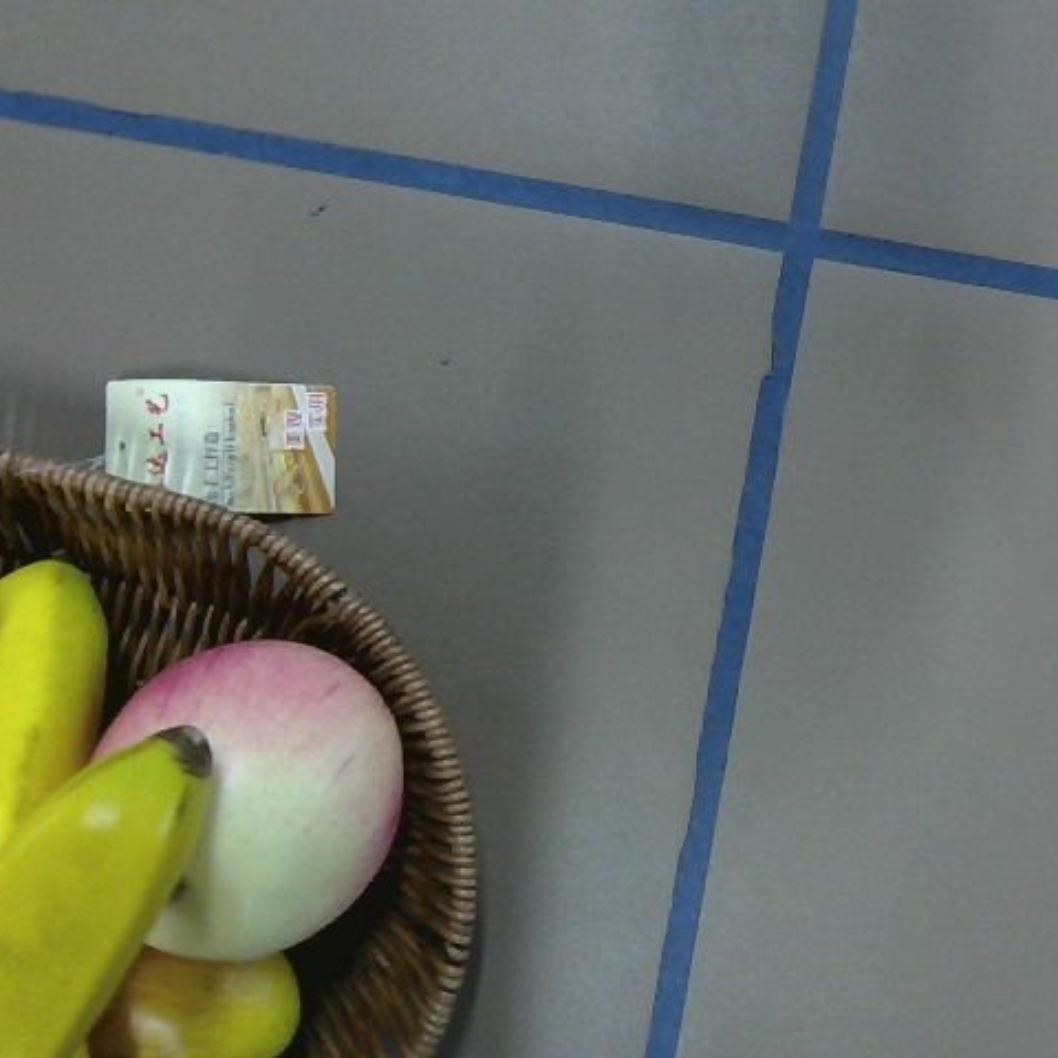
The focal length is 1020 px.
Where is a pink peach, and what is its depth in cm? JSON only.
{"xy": [267, 783], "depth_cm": 25.3}
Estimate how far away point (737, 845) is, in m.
0.340
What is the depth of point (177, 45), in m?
0.337
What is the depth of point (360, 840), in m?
0.270
